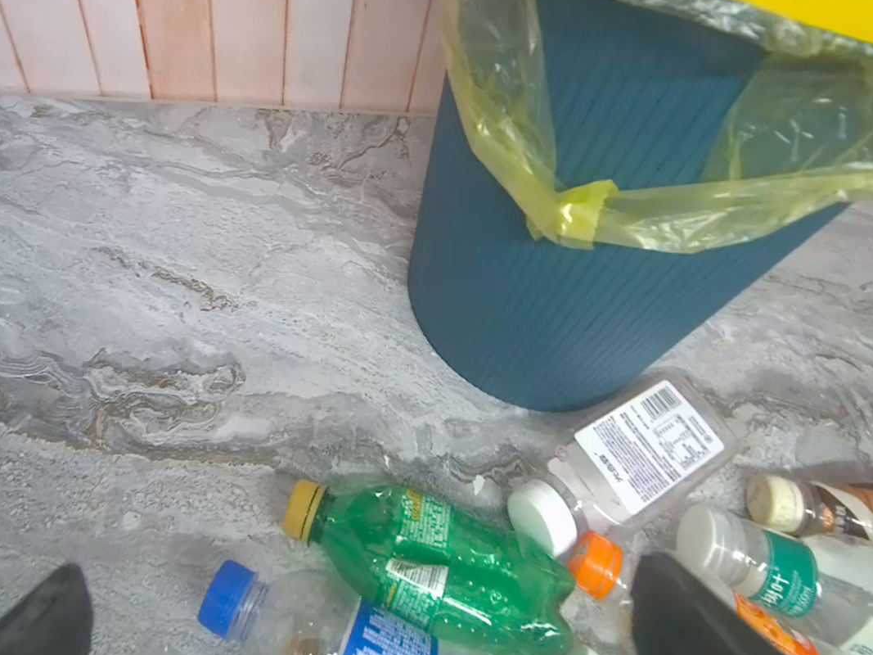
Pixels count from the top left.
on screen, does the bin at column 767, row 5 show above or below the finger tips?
In the photo, the bin at column 767, row 5 is above the finger tips.
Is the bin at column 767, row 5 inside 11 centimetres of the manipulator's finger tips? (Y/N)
N
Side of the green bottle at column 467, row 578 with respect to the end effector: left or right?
Pretty sure it's right.
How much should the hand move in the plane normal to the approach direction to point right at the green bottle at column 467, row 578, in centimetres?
Move the gripper 5.8 centimetres right and 17.3 centimetres down.
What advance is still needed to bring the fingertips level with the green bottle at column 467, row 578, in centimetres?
Around 12.9 centimetres to go.
